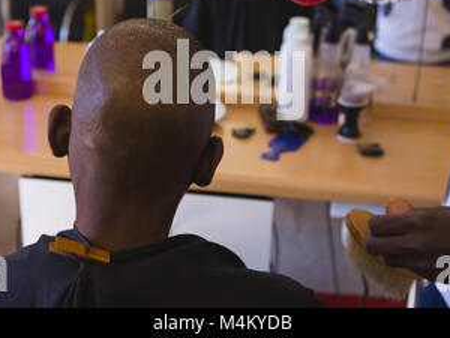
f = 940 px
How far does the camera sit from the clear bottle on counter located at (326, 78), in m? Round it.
1.69 meters, roughly.
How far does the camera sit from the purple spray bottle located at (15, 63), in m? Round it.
1.74 meters, roughly.
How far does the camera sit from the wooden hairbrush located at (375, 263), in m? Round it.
1.12 meters, roughly.
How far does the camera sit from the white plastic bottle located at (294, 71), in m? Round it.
1.67 meters, roughly.
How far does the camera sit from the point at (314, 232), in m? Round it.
1.98 meters, roughly.
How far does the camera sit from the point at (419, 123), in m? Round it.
1.73 meters, roughly.
